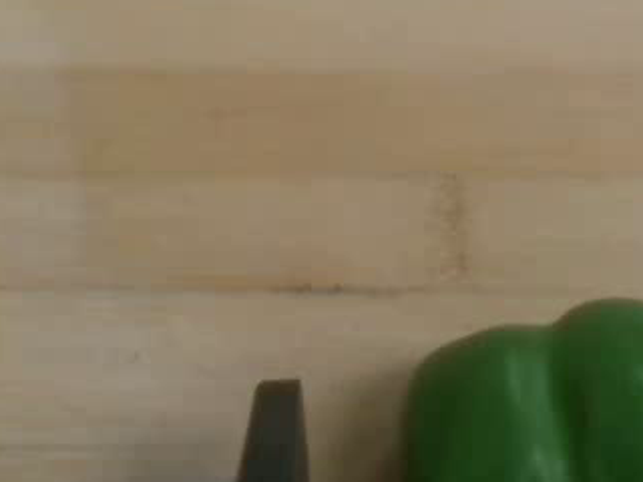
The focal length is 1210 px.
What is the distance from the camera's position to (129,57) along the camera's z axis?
263mm

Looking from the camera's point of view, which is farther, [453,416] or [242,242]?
[242,242]

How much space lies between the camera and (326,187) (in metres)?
0.257

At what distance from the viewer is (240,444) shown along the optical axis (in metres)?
0.250

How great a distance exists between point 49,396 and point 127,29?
8.0 cm

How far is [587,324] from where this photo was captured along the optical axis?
20.2cm

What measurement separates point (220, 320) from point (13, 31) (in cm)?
7.8

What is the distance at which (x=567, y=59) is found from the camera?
0.259 metres

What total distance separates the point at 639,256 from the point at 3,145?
137 mm

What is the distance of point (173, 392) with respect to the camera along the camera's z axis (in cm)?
25.2

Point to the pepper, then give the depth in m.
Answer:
(593, 452), 0.183 m

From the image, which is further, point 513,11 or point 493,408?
point 513,11

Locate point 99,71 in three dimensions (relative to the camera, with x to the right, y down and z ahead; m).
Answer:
(-0.048, -0.037, 0.262)

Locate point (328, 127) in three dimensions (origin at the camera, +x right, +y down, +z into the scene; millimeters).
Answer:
(1, -24, 259)

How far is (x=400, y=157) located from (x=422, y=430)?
77 mm

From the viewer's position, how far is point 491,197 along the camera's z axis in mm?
256

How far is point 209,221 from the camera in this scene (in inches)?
10.11
